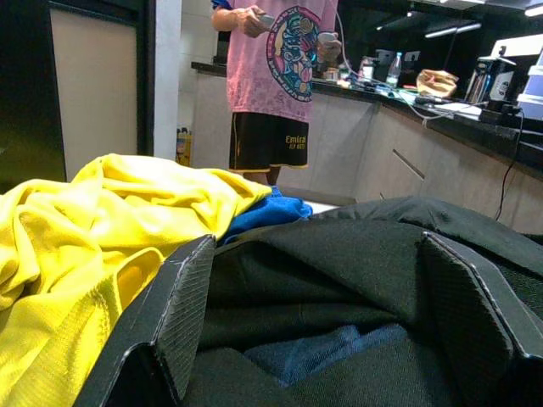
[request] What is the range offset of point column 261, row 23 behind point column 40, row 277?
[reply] Point column 261, row 23 is farther by 89.0cm.
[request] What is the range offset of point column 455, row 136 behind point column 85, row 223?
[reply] Point column 455, row 136 is farther by 81.8cm.
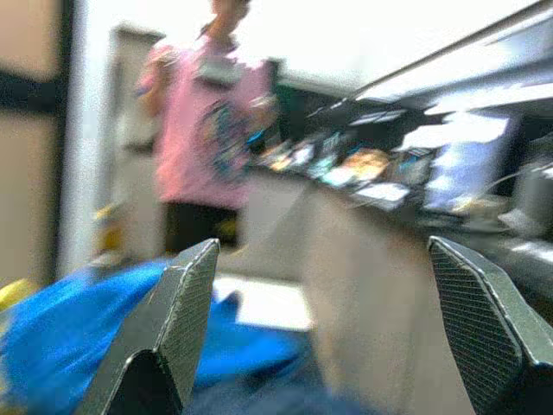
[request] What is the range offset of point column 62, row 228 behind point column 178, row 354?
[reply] Point column 62, row 228 is farther by 87.2cm.
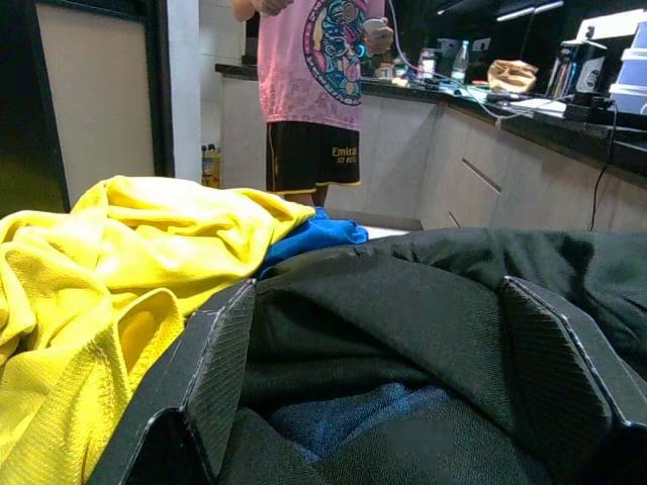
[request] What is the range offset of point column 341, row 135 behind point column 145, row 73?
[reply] Point column 341, row 135 is farther by 29.3cm.
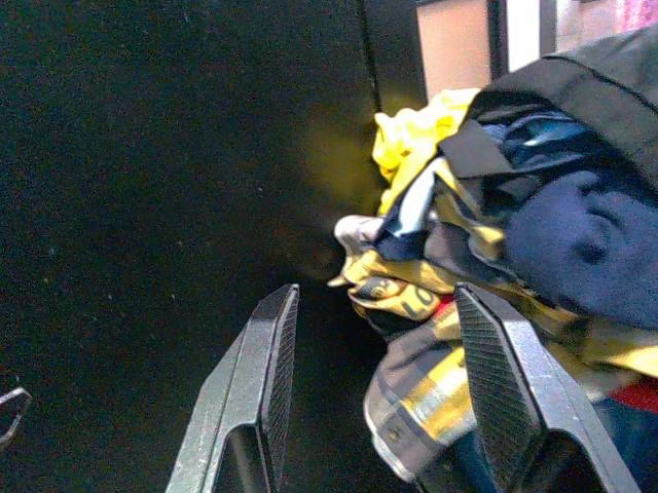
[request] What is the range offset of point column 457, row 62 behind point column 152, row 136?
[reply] Point column 457, row 62 is farther by 67.8cm.
